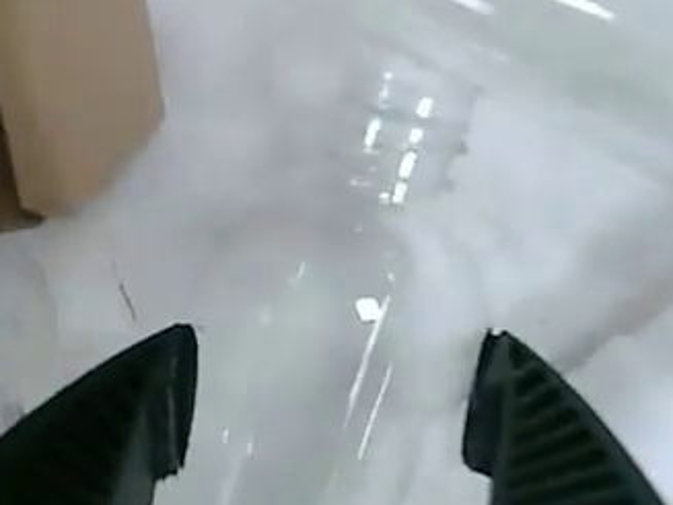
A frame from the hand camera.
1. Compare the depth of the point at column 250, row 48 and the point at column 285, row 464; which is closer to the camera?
The point at column 250, row 48
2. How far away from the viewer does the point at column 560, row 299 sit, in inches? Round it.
5 inches
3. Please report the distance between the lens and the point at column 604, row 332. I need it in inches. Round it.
6 inches
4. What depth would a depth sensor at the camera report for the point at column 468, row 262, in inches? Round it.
5 inches
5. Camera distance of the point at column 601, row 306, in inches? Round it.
5 inches
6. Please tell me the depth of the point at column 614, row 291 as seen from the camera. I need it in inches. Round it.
5 inches
